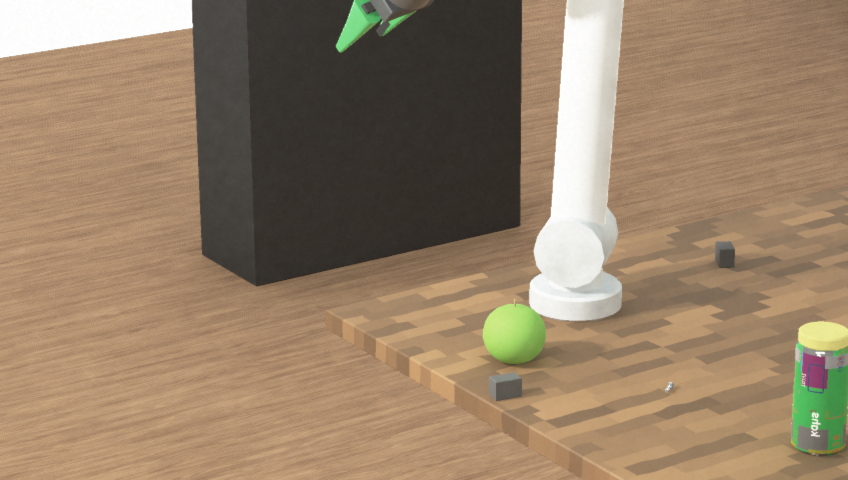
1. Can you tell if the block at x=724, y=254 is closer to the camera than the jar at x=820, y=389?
no
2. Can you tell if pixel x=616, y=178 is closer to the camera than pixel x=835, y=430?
no
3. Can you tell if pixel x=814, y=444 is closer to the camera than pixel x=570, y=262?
yes
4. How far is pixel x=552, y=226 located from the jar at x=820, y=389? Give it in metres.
0.54m
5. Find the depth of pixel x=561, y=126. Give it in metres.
2.97m
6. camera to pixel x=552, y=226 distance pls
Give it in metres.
2.99m
